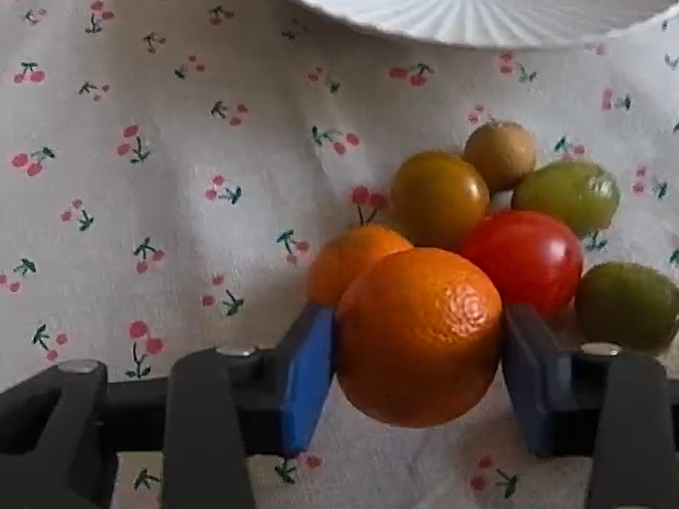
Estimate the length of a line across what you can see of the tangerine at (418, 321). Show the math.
True size ≈ 3.5 cm
Endpoints: (413, 426), (422, 249)
Size in pixels = √((422 − 413)² + (426 − 249)²) = 177 px
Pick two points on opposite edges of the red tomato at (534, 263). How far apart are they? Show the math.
True size ≈ 3.5 cm
Endpoints: (488, 216), (570, 299)
Size in pixels = √((570 − 488)² + (299 − 216)²) = 117 px
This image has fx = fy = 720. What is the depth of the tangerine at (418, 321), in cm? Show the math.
Depth = focal length × true size ÷ size in pixels = 720 × 3.5 ÷ 177 = 14.2 cm
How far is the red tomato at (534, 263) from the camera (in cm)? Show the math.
Depth = focal length × true size ÷ size in pixels = 720 × 3.5 ÷ 117 = 21.5 cm
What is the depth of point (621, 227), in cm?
24.4
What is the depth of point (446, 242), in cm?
22.4
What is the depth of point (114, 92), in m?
0.268
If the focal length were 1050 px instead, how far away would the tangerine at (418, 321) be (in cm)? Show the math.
Depth = focal length × true size ÷ size in pixels = 1050 × 3.5 ÷ 177 = 20.8 cm
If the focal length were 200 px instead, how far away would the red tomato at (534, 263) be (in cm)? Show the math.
Depth = focal length × true size ÷ size in pixels = 200 × 3.5 ÷ 117 = 6.0 cm
